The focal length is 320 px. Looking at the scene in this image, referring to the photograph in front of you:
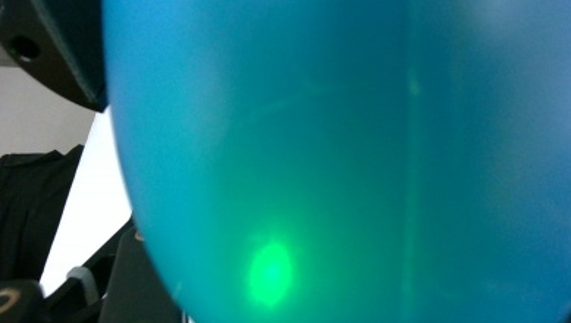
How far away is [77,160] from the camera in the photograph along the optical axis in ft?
1.290

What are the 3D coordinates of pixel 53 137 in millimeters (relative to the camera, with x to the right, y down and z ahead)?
(-846, -88, 1126)

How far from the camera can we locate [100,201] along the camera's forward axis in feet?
0.784

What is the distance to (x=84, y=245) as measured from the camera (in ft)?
0.728

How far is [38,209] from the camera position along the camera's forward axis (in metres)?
0.340

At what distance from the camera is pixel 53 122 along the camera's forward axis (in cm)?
116.0

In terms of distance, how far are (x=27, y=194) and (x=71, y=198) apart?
16.8cm

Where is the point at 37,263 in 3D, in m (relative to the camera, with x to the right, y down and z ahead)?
(-0.263, 0.108, 0.329)

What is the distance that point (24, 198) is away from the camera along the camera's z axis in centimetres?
34.5

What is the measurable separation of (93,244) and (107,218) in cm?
2.0

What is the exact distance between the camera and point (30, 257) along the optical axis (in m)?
0.327

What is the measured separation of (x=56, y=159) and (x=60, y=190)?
0.065 meters

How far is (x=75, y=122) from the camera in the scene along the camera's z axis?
45.77 inches

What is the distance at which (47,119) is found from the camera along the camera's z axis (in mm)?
1168

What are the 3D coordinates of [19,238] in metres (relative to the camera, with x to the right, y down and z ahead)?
(-0.281, 0.082, 0.327)
